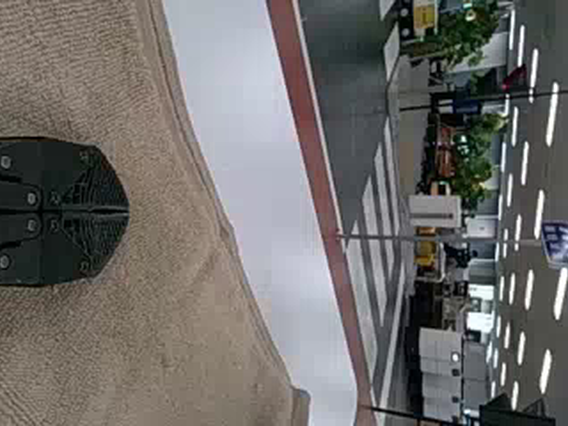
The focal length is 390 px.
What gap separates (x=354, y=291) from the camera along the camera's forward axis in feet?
12.610

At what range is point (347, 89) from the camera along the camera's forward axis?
12.027 feet

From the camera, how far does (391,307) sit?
578.8 centimetres

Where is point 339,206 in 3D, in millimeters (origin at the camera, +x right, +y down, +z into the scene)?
(474, -54, 3401)

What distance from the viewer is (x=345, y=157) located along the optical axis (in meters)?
3.568

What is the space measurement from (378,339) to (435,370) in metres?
3.994

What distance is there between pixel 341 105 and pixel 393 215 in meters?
2.884

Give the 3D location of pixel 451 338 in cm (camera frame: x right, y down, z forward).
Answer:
(331.0, 249.5, 794.3)

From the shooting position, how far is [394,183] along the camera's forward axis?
239.69 inches

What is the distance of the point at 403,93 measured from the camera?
6.769 meters

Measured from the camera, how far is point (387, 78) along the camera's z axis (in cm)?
563.7

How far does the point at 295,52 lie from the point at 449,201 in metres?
6.098

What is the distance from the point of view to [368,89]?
14.803ft

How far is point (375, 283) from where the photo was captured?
15.651 feet

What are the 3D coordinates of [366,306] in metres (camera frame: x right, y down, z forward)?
(0.890, 1.023, 4.311)

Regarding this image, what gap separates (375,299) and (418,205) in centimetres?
367.8
